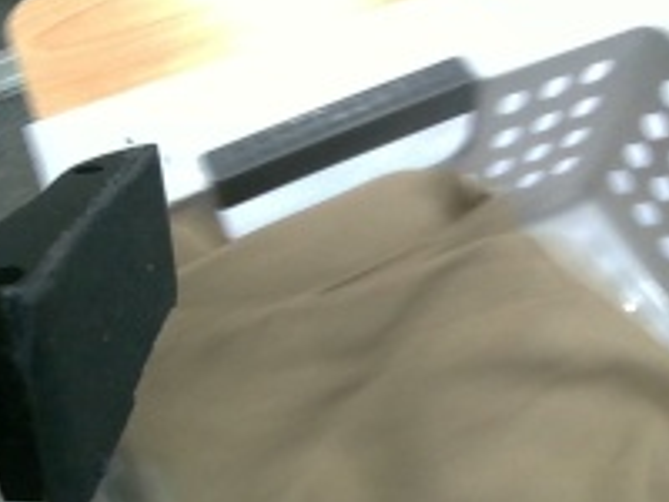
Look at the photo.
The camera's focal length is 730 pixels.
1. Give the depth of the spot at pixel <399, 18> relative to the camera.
31.5 cm
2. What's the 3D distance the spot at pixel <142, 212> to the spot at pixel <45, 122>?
22.0 cm
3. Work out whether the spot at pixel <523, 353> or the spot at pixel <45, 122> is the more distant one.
the spot at pixel <45, 122>
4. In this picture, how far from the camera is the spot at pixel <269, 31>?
34.0 cm
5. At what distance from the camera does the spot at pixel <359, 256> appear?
18.6 cm
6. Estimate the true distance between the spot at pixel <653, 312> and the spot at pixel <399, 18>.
16.3 cm
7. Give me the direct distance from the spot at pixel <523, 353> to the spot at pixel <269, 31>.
22.3 cm
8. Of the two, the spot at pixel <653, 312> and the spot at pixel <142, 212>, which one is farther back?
the spot at pixel <653, 312>
